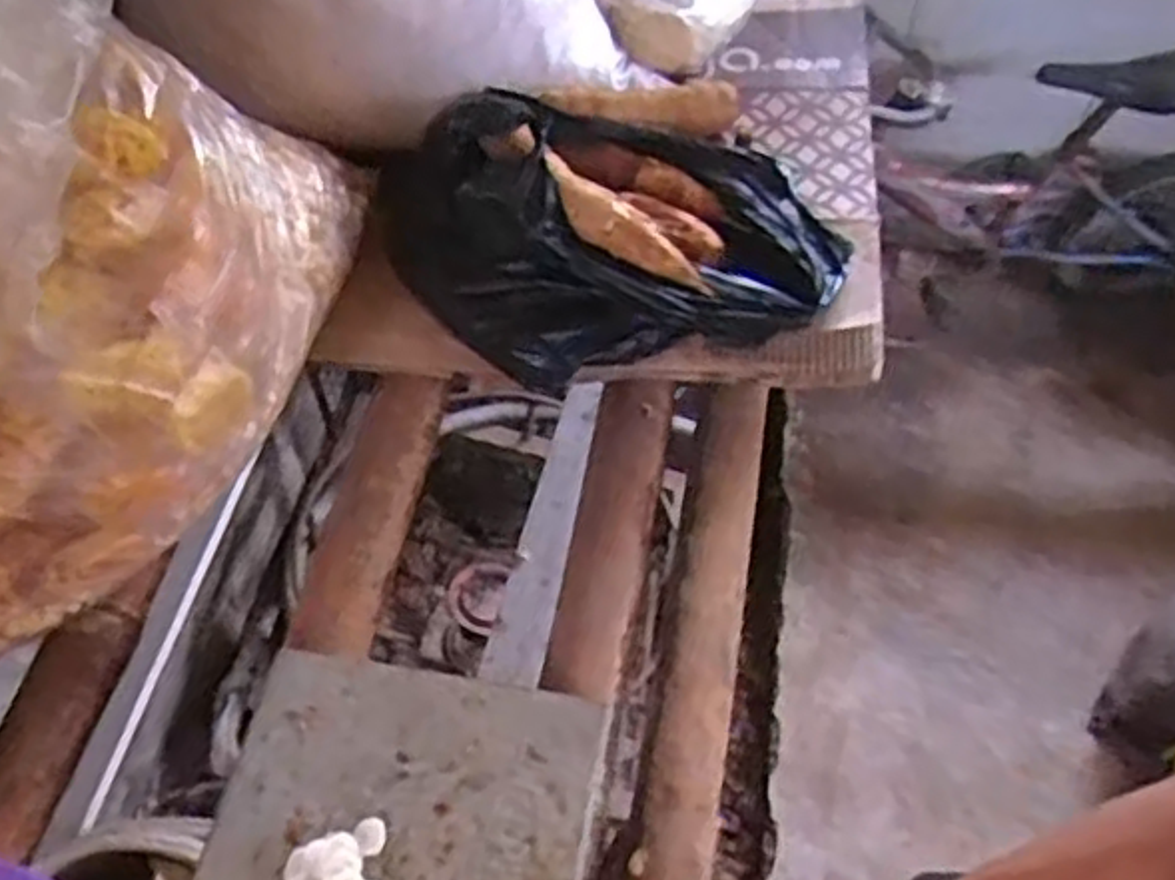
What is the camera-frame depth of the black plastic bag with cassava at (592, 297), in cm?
81.7
